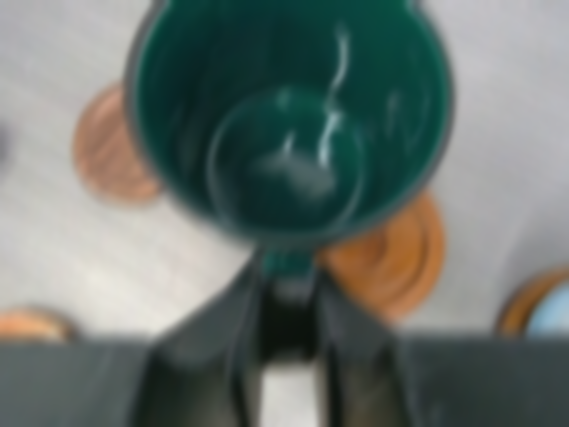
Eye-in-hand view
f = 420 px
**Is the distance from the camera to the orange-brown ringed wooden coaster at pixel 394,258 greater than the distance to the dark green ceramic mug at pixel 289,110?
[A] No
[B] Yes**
[B]

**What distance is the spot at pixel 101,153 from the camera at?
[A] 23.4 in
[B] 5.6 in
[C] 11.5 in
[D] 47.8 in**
[C]

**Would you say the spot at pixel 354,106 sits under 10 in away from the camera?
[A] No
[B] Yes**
[B]

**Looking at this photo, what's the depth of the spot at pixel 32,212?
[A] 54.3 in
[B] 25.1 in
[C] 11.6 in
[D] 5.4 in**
[C]

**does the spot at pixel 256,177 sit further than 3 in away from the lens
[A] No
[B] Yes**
[B]

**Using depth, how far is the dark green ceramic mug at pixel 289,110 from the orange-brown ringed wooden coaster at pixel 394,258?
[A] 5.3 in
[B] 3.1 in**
[A]

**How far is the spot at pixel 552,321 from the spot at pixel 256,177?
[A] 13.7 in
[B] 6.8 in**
[B]

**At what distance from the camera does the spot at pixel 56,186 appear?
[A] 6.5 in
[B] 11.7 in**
[B]

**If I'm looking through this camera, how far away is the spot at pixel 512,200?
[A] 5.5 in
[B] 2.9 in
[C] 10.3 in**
[C]

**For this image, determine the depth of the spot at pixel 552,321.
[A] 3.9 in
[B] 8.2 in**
[B]

